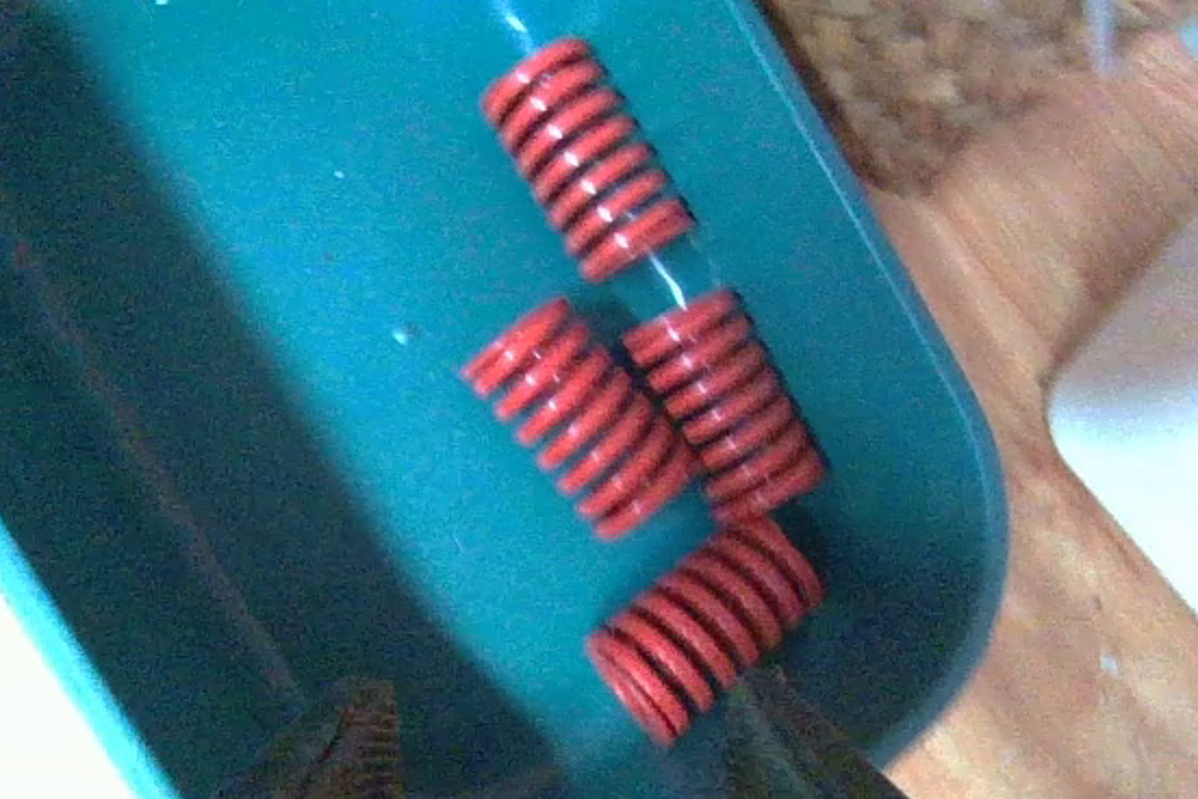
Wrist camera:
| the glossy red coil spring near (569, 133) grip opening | 2.8 cm. |
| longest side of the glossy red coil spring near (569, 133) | 5.2 cm. |
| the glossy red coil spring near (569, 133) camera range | 19.3 cm. |
